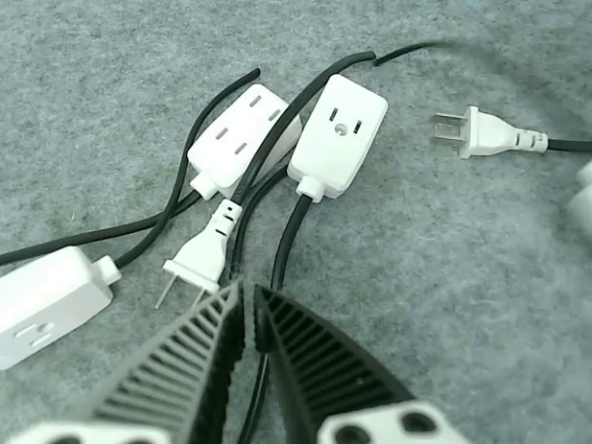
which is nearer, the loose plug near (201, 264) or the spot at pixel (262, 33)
The loose plug near (201, 264).
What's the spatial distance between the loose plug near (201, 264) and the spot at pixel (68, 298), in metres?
0.04 m.
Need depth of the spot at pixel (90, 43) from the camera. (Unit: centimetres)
20 cm.
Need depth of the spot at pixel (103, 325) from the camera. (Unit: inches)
6 in.
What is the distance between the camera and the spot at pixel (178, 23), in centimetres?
21 cm.
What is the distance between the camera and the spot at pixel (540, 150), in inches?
7 in.
